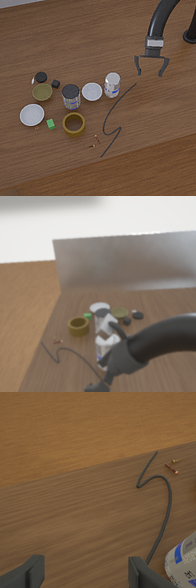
[request] What's the range from the camera to the bolt @ (x=171, y=469)? A rough figure will do. Spell it out.
[reply] Thirty-nine centimetres.
[request] Does the camera see pixel (x=157, y=418) from a shorter distance than pixel (x=74, y=436)? Answer yes or no.
[reply] No.
[request] I want the one farther from the camera, pixel (x=101, y=426) or pixel (x=178, y=577).
[reply] Pixel (x=101, y=426).
[request] What's the depth to pixel (x=13, y=437)? A rough figure will do. Spell it out.
[reply] Two hundred seven centimetres.
[request] For this image, determine the depth of pixel (x=25, y=437). A rough figure will do. Spell it out.
[reply] Two hundred seven centimetres.
[request] Between the bolt @ (x=171, y=469) and pixel (x=74, y=436), how far is it? A rough figure will do. Spell it out.
[reply] One hundred ninety-one centimetres.
